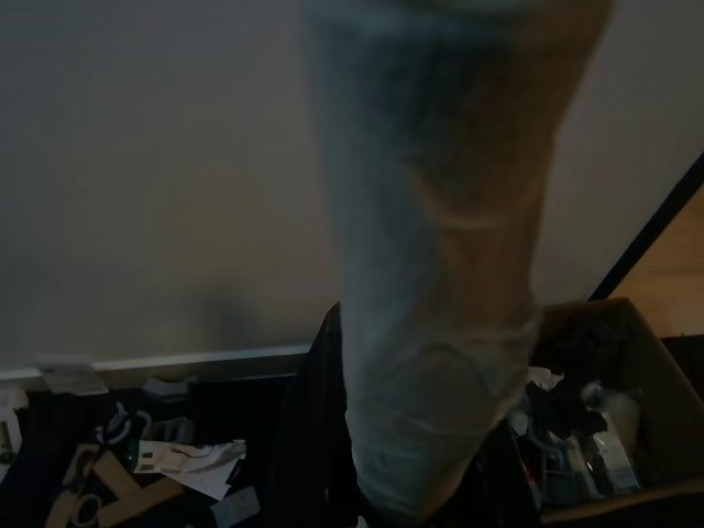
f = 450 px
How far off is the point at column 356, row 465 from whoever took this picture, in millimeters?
65 millimeters, roughly.
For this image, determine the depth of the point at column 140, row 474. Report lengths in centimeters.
I'd estimate 70.9 centimeters.
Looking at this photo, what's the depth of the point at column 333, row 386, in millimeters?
70 millimeters or so.
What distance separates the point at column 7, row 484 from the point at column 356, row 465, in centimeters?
Straight line: 87.8 centimeters.
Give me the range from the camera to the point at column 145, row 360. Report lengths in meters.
0.746 meters from the camera.
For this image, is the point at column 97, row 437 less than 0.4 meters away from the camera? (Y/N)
N
